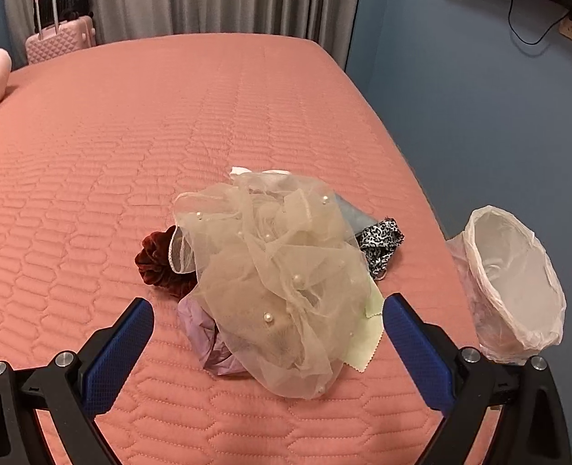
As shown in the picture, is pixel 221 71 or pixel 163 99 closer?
pixel 163 99

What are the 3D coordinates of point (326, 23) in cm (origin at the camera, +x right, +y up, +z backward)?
(25.1, 117.0, -125.3)

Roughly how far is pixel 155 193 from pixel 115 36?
5.338 feet

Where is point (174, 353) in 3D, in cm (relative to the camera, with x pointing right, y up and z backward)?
(-9.6, -10.8, -21.7)

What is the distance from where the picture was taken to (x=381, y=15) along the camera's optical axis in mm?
1202

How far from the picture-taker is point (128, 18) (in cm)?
107.1

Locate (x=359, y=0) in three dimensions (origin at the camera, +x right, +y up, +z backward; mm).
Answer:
(451, 1299, -1153)

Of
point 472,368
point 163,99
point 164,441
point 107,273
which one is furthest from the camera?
point 163,99

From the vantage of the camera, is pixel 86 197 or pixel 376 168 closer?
pixel 86 197

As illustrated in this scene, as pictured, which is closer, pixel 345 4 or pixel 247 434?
pixel 247 434

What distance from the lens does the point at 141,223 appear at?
0.300 m

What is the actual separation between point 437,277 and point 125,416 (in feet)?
1.180

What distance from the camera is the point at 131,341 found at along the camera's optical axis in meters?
0.086

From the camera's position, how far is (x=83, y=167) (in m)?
0.348

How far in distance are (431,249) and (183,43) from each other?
104.7cm

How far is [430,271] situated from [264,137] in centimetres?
32.2

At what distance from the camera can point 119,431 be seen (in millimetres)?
160

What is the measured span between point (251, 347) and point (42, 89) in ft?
3.321

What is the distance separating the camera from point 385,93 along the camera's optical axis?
4.487 feet

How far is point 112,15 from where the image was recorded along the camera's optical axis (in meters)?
1.044

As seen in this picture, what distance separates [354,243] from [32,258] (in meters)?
0.360

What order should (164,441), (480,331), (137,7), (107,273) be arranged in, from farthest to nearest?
(137,7), (480,331), (107,273), (164,441)

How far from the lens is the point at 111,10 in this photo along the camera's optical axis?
40.07 inches
